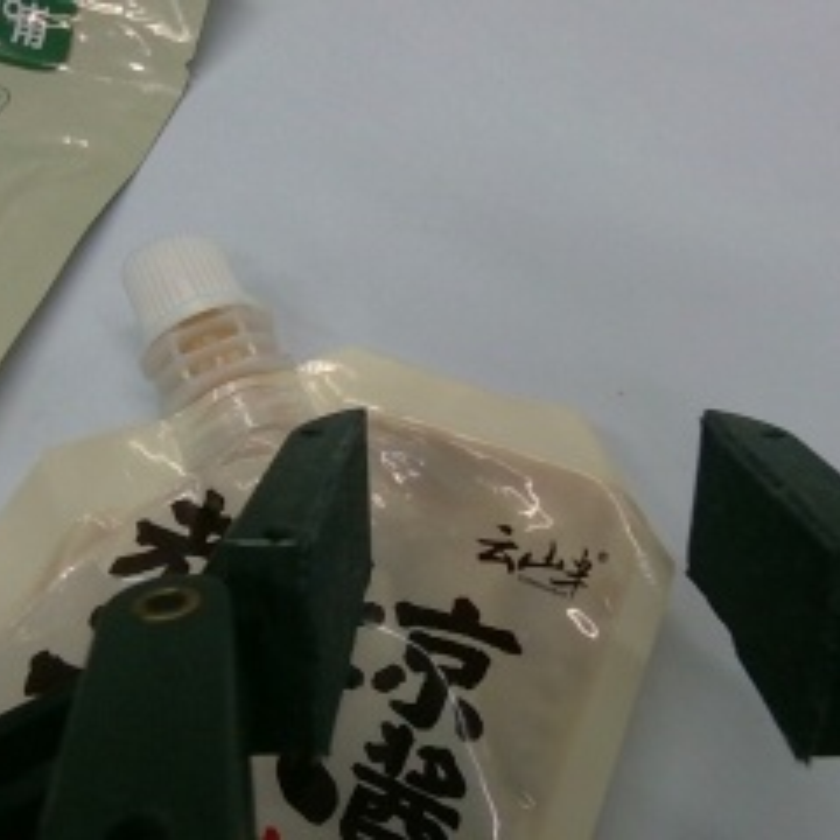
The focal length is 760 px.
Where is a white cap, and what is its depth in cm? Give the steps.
Position in the image: (176, 274)
Edge pixels: (131, 301), (226, 264)
Span in pixels = √((226 - 131)² + (301 - 264)²) = 102 px
Actual span ≈ 1.8 cm
Depth = focal length × actual span / span in pixels = 760 × 1.8 / 102 = 13.4 cm
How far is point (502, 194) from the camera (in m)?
0.161
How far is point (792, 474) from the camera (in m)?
0.080
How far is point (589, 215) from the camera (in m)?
0.160
